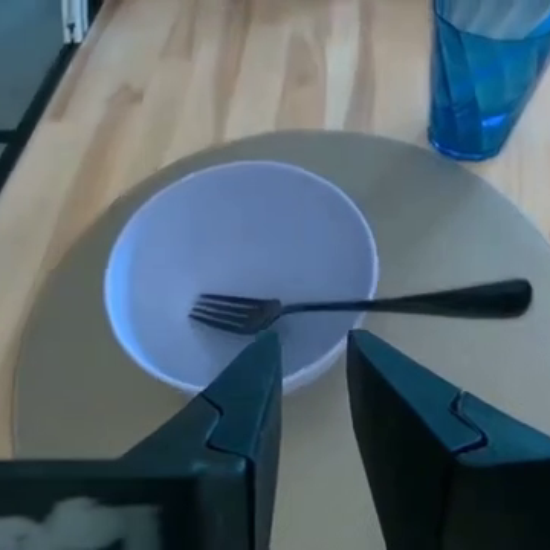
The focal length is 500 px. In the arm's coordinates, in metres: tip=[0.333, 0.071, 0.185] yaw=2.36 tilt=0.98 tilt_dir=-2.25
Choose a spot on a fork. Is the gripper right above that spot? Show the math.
Fork: pixel (495, 300)
Spot straight below the gripper: (351, 508)
Offset right in the image: about 0.066 m
Offset up in the image: about 0.056 m
Image right, in the arm's axes = (cos(yaw), sin(yaw)) = (cos(2.36), sin(2.36)) = (-0.710, 0.704)
Image up, in the arm's axes = (-sin(yaw), cos(yaw)) = (-0.704, -0.710)
Move = offset right * image right + offset up * image up = 0.066 * (-0.710, 0.704) + 0.056 * (-0.704, -0.710) = (-0.086, 0.007) m
Target = tip + move = (0.333, 0.071) + (-0.086, 0.007) = (0.247, 0.078) m
Distance to move = sqrt((-0.086)^2 + 0.007^2) = 0.086 m
Lined up (within 0.02 m)? 0.086 >= 0.02, so no
